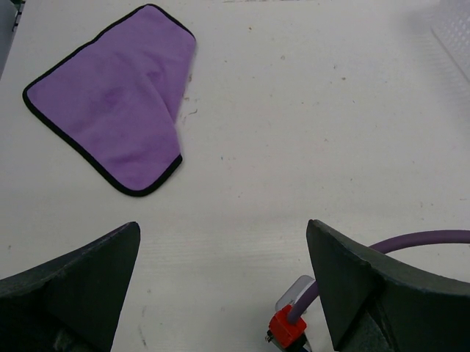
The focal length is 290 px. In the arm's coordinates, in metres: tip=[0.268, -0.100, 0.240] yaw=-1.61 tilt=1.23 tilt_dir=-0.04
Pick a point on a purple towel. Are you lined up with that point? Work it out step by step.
Purple towel: at (110, 98)
Going straight down, the gripper lands at: (230, 267)
Offset right in the picture ≈ -0.190 m
Offset up in the picture ≈ 0.249 m
Picture right, in the arm's axes = (cos(yaw), sin(yaw)) = (cos(-1.61), sin(-1.61)) = (-0.039, -0.999)
Picture up, in the arm's axes = (-sin(yaw), cos(yaw)) = (0.999, -0.039)
Move = offset right × picture right + offset up × picture up = -0.190 × (-0.039, -0.999) + 0.249 × (0.999, -0.039) = (0.256, 0.180) m
Target = tip + move = (0.268, -0.100) + (0.256, 0.180) = (0.524, 0.080) m
Distance to move = √(0.256² + 0.180²) = 0.313 m
Lined up (within 0.02 m)? 0.313 ≥ 0.02, so no
